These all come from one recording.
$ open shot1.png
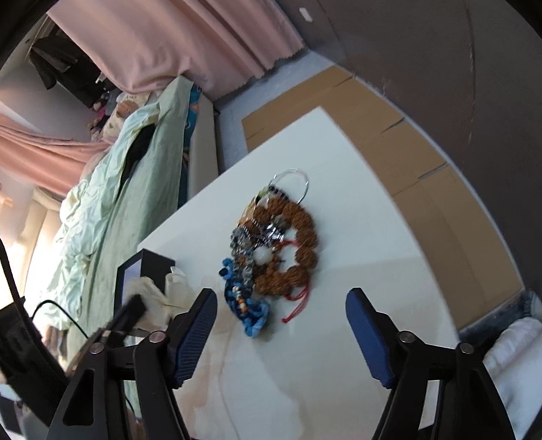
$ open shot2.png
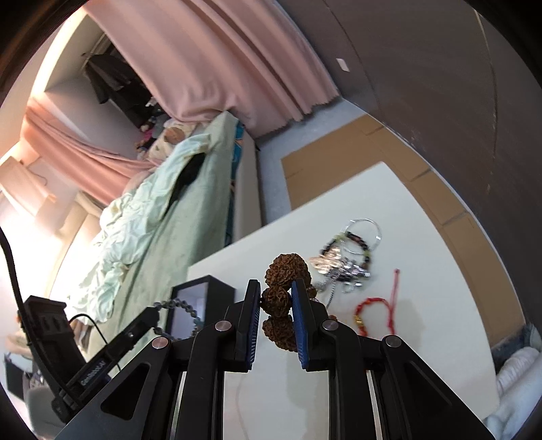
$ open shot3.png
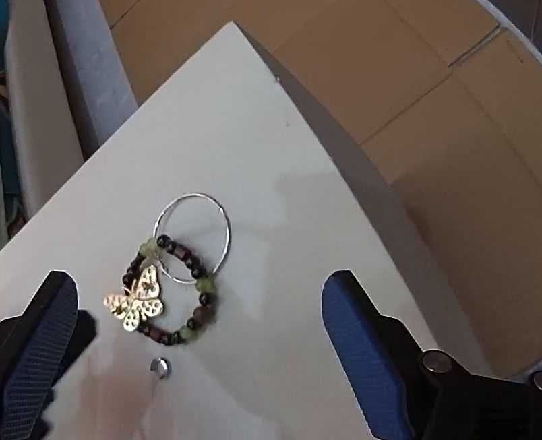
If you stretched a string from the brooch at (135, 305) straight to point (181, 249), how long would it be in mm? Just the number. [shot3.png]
52
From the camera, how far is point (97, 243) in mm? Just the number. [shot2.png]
1127
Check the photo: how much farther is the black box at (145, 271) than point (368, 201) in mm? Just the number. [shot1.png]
82
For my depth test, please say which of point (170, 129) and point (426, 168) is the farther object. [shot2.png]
point (170, 129)
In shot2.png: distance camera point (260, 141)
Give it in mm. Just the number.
1671
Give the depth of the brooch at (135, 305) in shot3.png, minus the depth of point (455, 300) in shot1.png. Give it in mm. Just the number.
-159
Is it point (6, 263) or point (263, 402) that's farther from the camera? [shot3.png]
point (6, 263)
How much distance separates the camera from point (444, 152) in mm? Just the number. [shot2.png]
508
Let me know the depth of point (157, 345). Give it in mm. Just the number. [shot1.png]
65
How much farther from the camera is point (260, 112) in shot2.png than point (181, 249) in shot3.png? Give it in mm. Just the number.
1186
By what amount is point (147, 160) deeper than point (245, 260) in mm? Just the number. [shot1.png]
459
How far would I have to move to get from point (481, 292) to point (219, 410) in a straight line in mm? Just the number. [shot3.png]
463
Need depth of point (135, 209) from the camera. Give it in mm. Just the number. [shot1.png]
542
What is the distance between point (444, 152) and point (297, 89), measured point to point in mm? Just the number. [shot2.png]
1161
